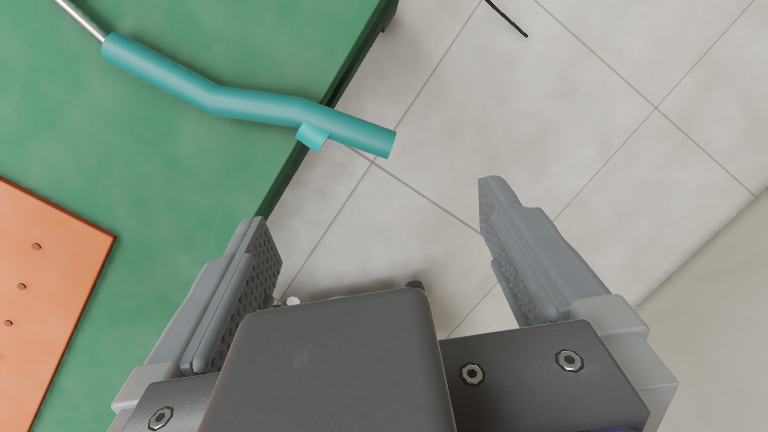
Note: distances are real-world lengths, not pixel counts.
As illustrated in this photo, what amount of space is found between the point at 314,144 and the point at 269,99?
2.00 inches

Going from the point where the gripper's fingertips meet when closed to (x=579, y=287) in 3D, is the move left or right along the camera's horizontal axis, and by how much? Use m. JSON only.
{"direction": "right", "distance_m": 0.054}

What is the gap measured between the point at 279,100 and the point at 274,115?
13mm

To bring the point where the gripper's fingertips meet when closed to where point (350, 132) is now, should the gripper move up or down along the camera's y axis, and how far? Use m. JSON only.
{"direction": "up", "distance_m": 0.073}

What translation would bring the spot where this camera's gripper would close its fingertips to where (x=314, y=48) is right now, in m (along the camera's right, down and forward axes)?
(-0.055, -0.146, 0.137)

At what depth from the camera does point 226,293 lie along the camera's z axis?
11.3 cm

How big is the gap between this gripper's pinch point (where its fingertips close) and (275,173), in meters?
0.21

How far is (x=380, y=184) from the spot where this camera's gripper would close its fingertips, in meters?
0.93

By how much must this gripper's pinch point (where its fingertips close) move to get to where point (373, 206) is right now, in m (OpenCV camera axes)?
(-0.029, -0.034, 0.951)

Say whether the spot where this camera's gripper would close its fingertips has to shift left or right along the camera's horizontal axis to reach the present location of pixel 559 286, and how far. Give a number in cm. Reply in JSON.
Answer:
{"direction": "right", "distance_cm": 5.0}

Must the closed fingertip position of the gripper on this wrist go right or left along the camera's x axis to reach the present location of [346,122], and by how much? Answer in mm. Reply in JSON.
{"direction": "left", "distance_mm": 27}

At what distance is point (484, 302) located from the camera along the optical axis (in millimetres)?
1247

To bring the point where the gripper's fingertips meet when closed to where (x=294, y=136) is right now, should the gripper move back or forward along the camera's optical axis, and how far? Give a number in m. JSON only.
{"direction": "forward", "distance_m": 0.163}

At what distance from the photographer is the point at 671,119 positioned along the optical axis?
102.8 centimetres

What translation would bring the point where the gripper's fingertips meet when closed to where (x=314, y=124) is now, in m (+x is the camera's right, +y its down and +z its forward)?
(-0.054, -0.080, 0.131)

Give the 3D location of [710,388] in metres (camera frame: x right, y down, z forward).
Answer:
(0.905, 0.478, 0.958)

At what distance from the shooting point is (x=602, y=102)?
100.7 centimetres

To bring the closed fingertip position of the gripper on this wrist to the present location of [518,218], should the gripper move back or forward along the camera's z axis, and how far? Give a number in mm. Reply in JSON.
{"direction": "back", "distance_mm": 41}

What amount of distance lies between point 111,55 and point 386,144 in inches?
8.96

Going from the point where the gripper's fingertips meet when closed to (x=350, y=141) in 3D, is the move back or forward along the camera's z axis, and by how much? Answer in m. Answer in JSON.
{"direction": "forward", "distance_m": 0.137}
